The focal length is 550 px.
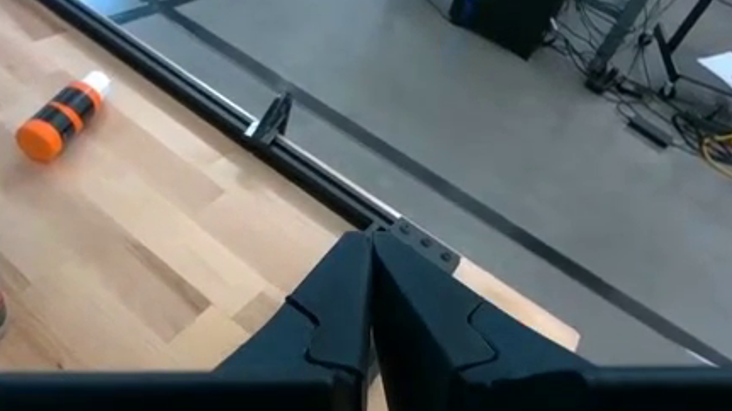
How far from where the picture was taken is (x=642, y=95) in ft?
9.18

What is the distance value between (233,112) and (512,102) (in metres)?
2.10

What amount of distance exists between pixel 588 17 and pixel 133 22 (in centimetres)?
231.1

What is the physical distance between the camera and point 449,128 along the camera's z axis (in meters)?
2.19

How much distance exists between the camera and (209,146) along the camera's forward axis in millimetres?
501

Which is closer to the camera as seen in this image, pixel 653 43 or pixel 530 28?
pixel 530 28

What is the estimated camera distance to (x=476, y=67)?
8.485 feet

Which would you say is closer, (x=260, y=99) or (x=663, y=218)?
(x=260, y=99)

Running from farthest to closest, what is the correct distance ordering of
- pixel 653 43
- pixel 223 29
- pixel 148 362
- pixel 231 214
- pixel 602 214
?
1. pixel 653 43
2. pixel 223 29
3. pixel 602 214
4. pixel 231 214
5. pixel 148 362

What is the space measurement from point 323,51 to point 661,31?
6.206ft

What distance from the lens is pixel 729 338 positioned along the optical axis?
181.2 cm

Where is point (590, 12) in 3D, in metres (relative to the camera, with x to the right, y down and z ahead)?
(1.206, -1.043, 2.986)

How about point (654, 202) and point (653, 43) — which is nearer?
point (654, 202)

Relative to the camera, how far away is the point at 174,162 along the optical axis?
0.48 meters

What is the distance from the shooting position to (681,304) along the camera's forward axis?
73.07 inches

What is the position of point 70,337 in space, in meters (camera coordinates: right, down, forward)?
(-0.191, 0.085, 0.350)

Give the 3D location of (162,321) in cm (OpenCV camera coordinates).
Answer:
(-14.0, 7.9, 37.6)

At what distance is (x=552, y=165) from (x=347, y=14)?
46.89 inches

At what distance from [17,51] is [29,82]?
0.05 meters

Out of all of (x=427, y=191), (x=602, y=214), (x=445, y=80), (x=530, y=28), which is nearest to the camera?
(x=427, y=191)

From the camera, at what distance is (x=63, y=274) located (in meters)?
0.38

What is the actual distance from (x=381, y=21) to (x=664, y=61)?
146.4cm

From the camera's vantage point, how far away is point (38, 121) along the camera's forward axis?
1.376 ft
